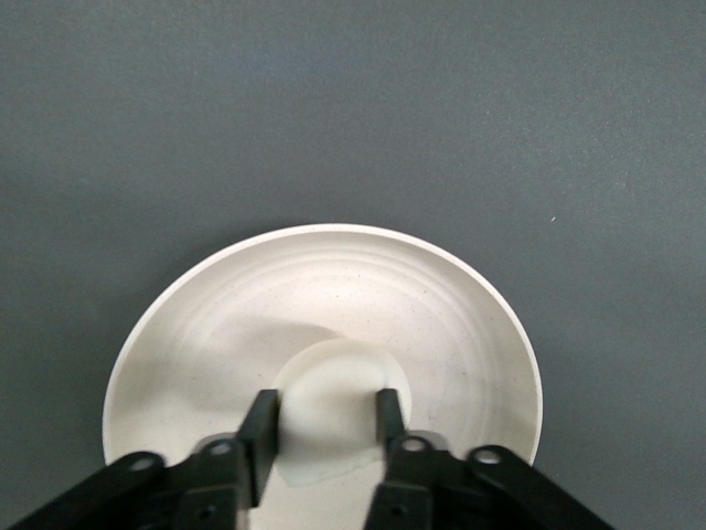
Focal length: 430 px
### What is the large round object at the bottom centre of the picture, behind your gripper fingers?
A shallow round dish.

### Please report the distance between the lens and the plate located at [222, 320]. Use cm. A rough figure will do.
Maybe 19 centimetres.

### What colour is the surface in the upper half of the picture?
The surface is grey.

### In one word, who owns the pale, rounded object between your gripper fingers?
Unknown

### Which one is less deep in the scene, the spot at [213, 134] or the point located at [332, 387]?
The point located at [332, 387] is closer to the camera.

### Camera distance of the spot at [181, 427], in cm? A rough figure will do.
It's roughly 20 centimetres from the lens.

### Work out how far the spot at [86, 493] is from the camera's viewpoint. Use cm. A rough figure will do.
10 centimetres from the camera.

